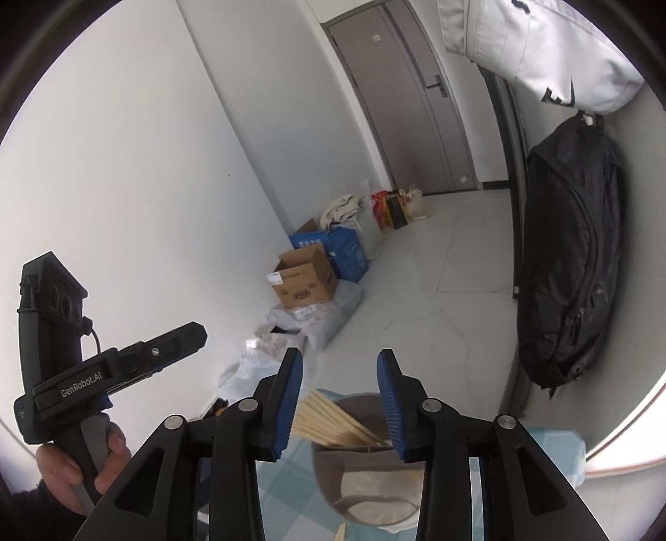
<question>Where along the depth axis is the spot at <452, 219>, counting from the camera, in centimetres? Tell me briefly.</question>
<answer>The estimated depth of the spot at <452, 219> from the camera is 168.8 centimetres.</answer>
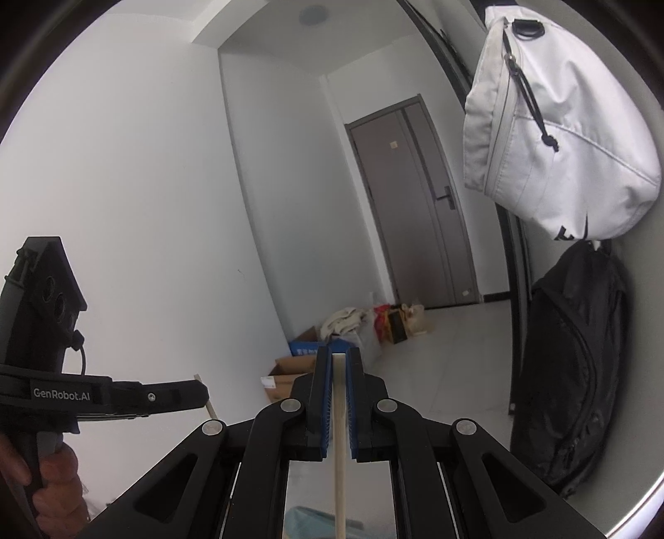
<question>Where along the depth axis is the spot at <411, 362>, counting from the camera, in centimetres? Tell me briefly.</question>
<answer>The estimated depth of the spot at <411, 362> from the camera is 153.7 centimetres.</answer>
